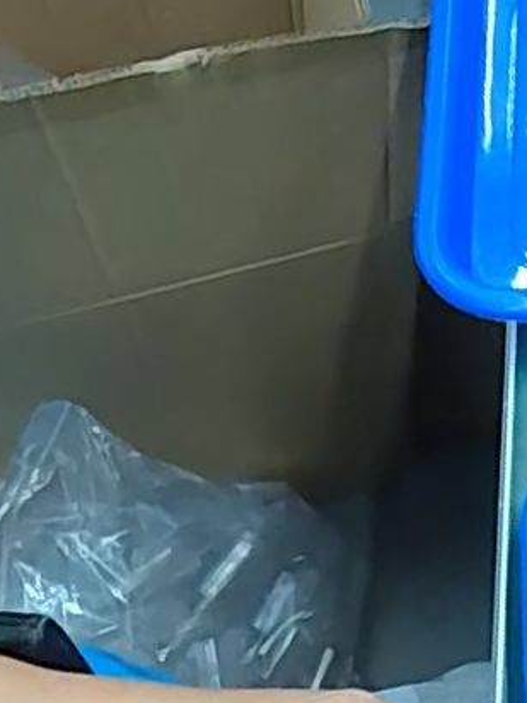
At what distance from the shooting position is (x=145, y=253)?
0.604 metres

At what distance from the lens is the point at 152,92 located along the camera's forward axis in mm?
500

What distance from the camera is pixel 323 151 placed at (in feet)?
1.835

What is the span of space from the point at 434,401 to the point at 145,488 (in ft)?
0.924

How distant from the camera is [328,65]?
50.4 cm

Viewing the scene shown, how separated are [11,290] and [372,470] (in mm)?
454

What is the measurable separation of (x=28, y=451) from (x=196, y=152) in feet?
0.969

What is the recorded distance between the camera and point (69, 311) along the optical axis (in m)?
0.630

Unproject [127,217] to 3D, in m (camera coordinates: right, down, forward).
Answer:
(-0.073, -0.072, 0.578)

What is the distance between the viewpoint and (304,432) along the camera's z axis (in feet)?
2.973

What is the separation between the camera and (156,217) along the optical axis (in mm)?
581

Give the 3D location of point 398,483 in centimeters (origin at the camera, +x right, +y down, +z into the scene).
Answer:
(13.1, 12.8, 97.3)

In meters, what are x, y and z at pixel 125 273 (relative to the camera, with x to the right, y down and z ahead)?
(-0.079, -0.044, 0.616)

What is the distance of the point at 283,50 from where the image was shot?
490 mm

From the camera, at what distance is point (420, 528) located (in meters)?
0.987
